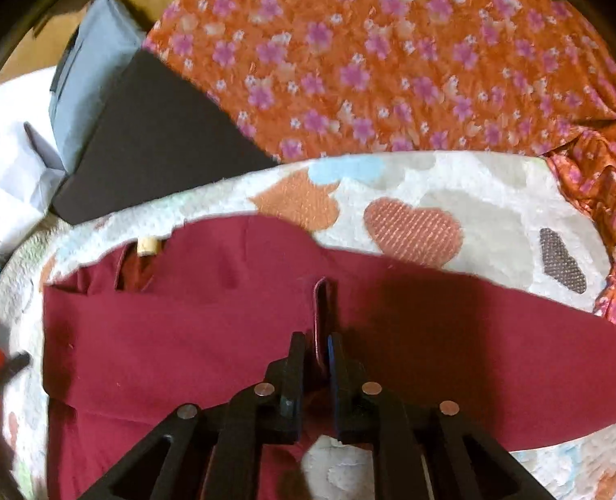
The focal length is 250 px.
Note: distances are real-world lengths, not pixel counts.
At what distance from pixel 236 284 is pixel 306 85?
0.230 metres

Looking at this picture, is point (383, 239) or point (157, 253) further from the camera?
point (157, 253)

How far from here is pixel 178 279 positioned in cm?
19.7

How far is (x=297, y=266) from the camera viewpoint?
0.176 metres

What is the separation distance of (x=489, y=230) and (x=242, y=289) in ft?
0.731

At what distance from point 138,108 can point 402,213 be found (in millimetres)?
371

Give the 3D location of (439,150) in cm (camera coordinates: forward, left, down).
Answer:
(27.6, -16.9, -13.3)

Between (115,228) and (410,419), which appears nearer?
(410,419)

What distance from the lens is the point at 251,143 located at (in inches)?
12.08

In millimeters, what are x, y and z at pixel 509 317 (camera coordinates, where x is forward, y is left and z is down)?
(130, -142, 43)

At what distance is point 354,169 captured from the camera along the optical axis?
278mm

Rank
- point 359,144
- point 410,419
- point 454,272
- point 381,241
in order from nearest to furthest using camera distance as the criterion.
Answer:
point 410,419 → point 454,272 → point 381,241 → point 359,144

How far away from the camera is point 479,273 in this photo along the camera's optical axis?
6.55 inches

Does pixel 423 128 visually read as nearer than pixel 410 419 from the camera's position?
No

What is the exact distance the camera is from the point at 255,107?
0.269 meters

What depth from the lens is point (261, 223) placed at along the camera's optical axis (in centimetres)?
20.5

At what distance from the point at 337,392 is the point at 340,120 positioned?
0.293m

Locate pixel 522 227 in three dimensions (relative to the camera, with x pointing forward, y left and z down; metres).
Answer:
(0.185, -0.215, -0.030)

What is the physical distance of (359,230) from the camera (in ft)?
0.705

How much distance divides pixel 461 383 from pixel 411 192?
0.603 ft

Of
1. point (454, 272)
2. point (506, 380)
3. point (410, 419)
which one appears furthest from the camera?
point (454, 272)

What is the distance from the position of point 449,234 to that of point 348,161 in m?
0.154

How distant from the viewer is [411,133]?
0.898 feet
